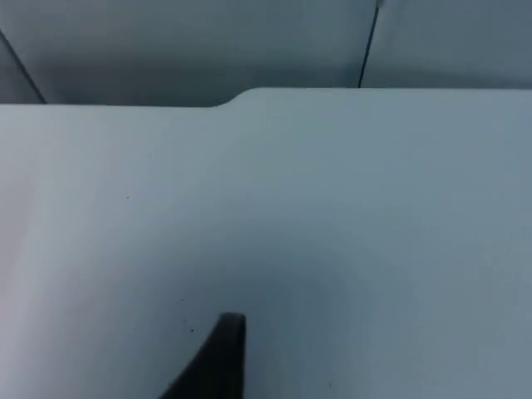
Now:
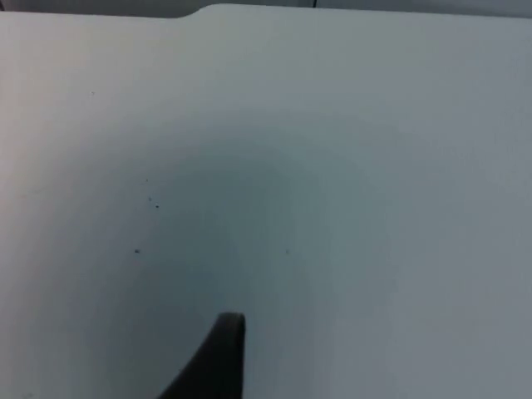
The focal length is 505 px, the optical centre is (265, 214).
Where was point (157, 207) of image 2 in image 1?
[195, 329]
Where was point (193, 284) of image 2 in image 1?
out of view
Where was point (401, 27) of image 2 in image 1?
[457, 109]
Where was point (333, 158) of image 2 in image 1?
[382, 269]
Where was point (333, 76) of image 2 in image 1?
[382, 169]
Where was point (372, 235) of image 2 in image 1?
[427, 364]
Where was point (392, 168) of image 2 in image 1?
[448, 281]
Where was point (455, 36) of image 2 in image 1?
[518, 117]
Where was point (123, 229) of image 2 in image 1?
[161, 356]
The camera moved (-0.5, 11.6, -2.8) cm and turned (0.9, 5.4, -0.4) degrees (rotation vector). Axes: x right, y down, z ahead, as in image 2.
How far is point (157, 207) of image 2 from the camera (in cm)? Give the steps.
In image 1: (195, 329)
Lens distortion: small
Without the rotation = (195, 329) rotated by (-0.9, -5.4, 0.4) degrees = (144, 339)
Parallax in y = 339 - 207 = 132 px
Pixels from centre = 339 - 214 = 125 px
Depth = (focal length × move down - pixels from centre × move ahead) / parallax = (505 × 11.6 - 125 × (-2.8)) / 132 = (5858 - (-350)) / 132 = 6208 / 132 = 47.0 cm
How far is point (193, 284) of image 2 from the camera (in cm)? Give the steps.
In image 1: out of view, so can't triangulate
Depth ≈ 44.0 cm
